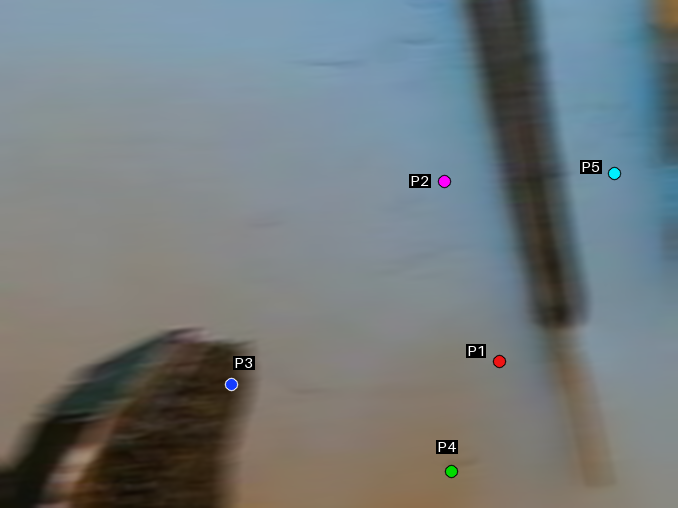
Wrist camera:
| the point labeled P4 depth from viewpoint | 27 cm |
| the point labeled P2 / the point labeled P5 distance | 4 cm |
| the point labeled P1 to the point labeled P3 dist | 16 cm |
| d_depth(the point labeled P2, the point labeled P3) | 13 cm |
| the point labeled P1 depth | 26 cm |
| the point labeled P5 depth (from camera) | 25 cm |
